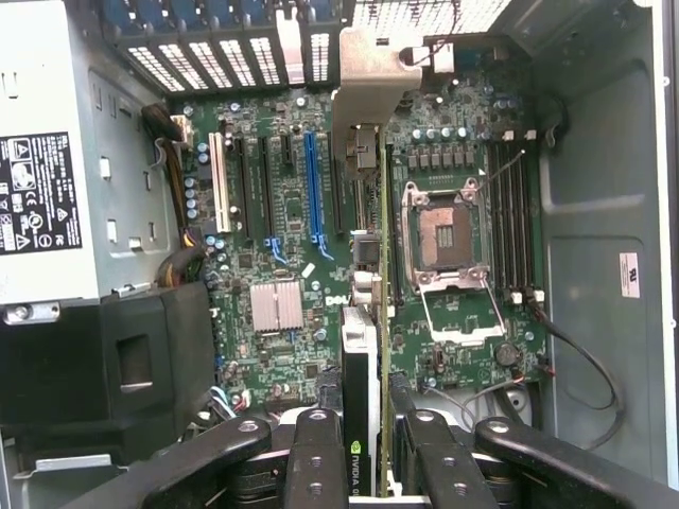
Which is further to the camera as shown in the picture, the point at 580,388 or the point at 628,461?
the point at 580,388

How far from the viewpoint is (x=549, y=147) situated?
1.219 ft

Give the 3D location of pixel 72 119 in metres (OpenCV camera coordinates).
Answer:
(-0.147, -0.078, 0.228)

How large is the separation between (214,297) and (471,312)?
23.7 cm

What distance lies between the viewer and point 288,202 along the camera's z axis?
378mm

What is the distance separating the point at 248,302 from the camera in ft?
1.250

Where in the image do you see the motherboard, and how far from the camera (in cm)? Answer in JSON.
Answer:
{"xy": [275, 213], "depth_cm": 37.8}

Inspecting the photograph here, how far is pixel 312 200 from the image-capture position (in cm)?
37.0

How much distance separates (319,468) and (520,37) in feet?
1.152

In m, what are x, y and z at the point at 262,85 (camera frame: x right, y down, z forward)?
(-0.066, -0.152, 0.361)

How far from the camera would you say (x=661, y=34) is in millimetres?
231

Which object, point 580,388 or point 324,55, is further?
point 580,388

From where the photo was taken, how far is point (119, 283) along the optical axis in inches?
10.18

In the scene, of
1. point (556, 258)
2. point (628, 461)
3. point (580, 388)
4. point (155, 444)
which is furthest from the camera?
point (556, 258)

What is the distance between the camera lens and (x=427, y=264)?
0.382 m

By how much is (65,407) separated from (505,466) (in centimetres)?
24.2

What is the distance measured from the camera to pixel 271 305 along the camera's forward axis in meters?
0.376

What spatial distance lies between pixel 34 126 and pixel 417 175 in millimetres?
284

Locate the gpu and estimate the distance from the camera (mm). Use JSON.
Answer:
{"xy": [362, 371], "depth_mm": 128}
